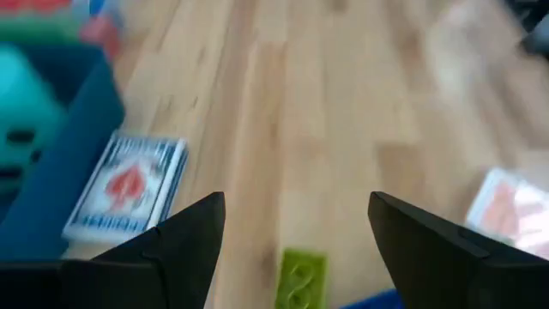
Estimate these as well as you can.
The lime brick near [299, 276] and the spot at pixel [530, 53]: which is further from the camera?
spot at pixel [530, 53]
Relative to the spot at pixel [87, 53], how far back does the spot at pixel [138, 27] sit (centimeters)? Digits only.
12.4
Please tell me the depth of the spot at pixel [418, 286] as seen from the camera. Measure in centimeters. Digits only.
7.7
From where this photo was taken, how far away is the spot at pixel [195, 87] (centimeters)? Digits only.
31.0
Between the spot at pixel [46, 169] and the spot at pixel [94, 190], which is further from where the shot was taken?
spot at pixel [94, 190]
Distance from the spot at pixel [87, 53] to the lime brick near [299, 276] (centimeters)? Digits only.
26.1
